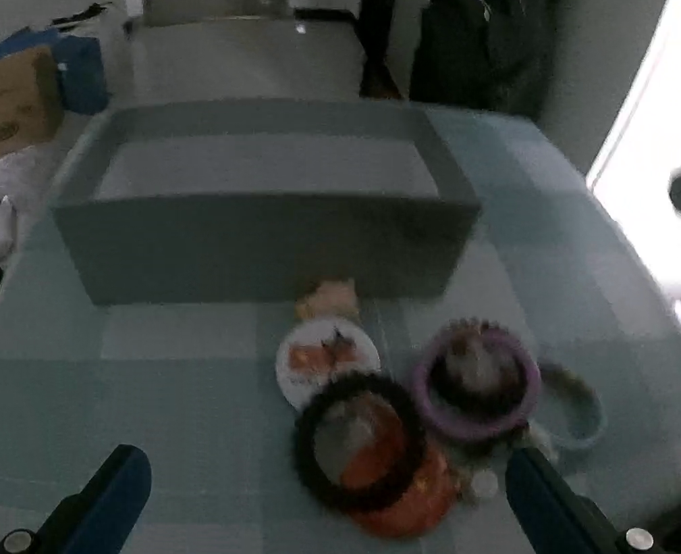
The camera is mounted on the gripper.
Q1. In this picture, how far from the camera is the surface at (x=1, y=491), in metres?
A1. Approx. 0.111 m

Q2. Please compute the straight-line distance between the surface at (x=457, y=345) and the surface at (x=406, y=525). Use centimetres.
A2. Approx. 7.6 cm

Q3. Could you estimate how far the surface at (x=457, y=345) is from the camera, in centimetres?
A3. Approx. 16.8 cm

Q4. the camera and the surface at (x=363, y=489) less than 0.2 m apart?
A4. Yep

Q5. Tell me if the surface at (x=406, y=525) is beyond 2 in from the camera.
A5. Yep

